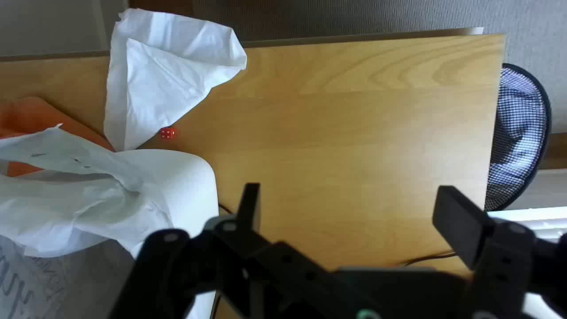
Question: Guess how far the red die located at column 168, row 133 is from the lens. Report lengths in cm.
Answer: About 47 centimeters

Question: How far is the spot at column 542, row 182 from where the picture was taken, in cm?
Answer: About 111 centimeters

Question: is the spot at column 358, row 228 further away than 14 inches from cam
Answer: Yes

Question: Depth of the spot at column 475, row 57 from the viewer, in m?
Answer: About 0.44 meters

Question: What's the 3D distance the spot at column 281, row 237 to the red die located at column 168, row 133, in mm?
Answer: About 237 millimeters

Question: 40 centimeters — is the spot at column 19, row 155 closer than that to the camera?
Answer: Yes

